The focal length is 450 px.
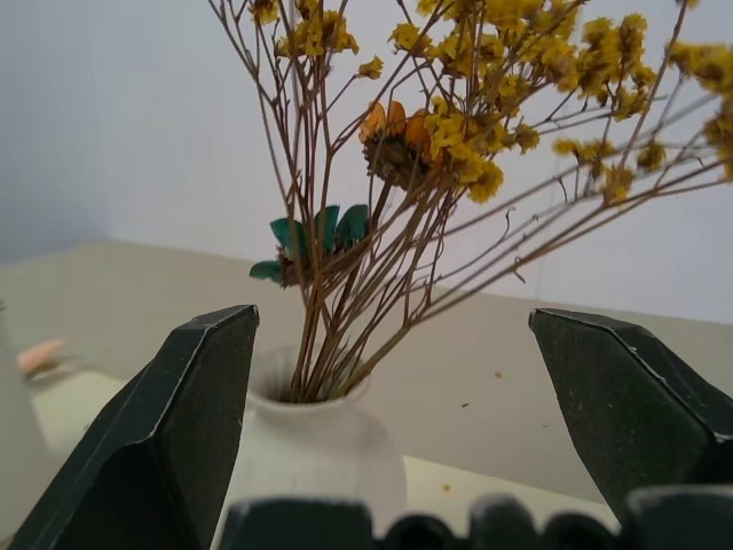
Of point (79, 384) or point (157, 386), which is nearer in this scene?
point (157, 386)

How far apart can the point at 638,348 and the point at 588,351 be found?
11mm

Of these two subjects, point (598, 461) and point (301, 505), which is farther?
point (598, 461)

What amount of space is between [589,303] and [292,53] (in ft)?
1.945

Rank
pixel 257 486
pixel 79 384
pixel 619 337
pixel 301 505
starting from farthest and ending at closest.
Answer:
pixel 79 384 > pixel 257 486 > pixel 619 337 > pixel 301 505

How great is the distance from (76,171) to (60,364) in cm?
56.7

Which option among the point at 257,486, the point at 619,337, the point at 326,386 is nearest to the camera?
the point at 619,337

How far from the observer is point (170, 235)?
0.824m

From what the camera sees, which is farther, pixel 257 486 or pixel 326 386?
pixel 326 386

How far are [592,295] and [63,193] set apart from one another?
37.61 inches

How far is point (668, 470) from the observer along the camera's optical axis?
0.212 ft

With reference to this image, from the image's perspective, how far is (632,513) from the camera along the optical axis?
0.050 metres

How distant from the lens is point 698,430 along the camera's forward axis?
5.9cm

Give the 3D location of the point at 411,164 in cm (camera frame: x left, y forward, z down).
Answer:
(-1.7, 15.0, -3.7)

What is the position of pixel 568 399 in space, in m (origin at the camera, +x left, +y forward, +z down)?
(-0.042, 0.091, 0.025)

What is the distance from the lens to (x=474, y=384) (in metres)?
0.435

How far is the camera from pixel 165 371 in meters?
0.067

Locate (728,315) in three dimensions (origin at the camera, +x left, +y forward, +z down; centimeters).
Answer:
(-47.2, 57.2, 5.2)

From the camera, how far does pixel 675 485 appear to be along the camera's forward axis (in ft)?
0.209

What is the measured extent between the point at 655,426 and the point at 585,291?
1.991ft

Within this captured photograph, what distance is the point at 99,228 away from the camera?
0.873m

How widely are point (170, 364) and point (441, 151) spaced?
0.105 metres

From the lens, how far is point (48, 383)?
404mm
